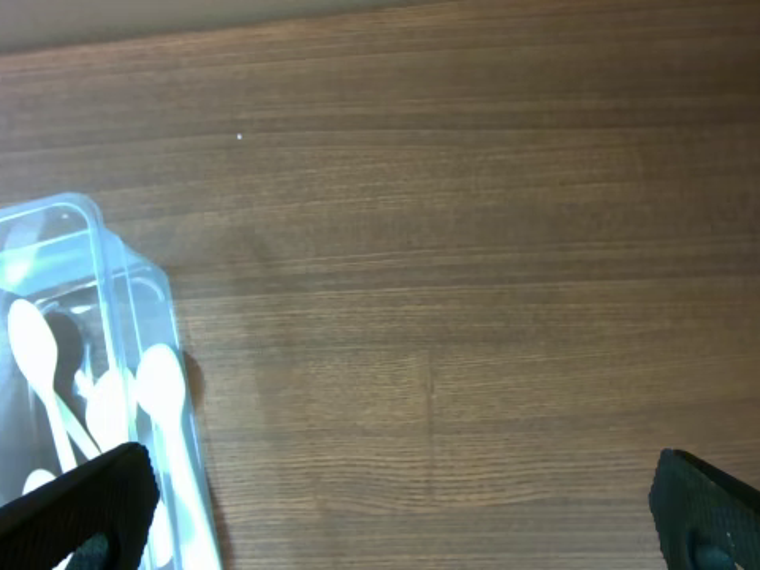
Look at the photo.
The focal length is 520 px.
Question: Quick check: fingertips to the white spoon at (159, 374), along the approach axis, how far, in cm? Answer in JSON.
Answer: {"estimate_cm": 21.3}

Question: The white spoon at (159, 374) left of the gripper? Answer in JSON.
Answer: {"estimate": true}

